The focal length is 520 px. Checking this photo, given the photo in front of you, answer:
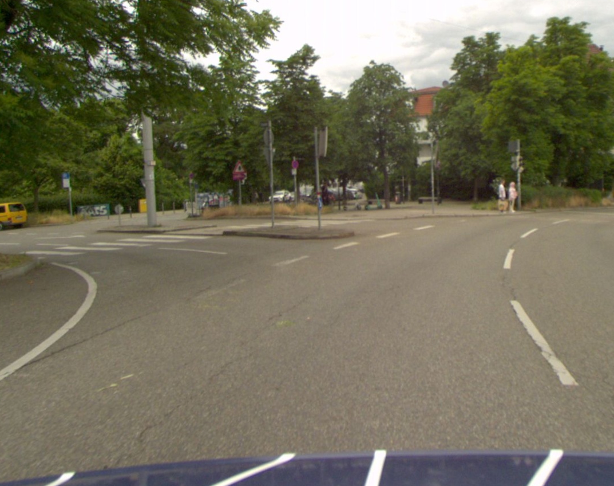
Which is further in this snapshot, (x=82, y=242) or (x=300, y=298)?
(x=82, y=242)

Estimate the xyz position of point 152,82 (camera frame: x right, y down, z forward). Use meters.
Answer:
(-3.05, -3.30, 10.98)

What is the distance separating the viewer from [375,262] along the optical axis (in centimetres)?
1162

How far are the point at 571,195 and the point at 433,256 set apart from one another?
2517 centimetres

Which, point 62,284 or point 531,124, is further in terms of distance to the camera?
point 531,124

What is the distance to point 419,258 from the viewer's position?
11.5 metres

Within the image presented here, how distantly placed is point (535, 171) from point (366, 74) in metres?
11.6

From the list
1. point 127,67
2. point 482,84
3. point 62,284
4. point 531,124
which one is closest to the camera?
point 62,284

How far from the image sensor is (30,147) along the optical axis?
9816 mm

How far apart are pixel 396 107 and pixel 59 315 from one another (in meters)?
25.7

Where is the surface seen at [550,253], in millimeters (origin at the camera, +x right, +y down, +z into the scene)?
(5938, 258, 11925)

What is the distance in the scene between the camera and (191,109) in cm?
1115

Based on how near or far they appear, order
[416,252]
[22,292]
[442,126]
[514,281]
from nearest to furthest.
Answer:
1. [514,281]
2. [22,292]
3. [416,252]
4. [442,126]

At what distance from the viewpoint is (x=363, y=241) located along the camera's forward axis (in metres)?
15.0

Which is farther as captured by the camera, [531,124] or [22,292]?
[531,124]

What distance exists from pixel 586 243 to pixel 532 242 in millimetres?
1423

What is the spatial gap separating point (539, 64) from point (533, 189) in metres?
11.2

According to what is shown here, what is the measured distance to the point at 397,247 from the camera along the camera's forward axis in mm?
13649

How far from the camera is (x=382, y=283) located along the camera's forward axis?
8683mm

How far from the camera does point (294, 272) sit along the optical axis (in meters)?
10.3

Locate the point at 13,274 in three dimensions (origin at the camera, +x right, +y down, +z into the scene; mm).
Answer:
(-5204, 518, 10518)

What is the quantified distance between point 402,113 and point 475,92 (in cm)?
1206

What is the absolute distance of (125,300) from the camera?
27.7 feet
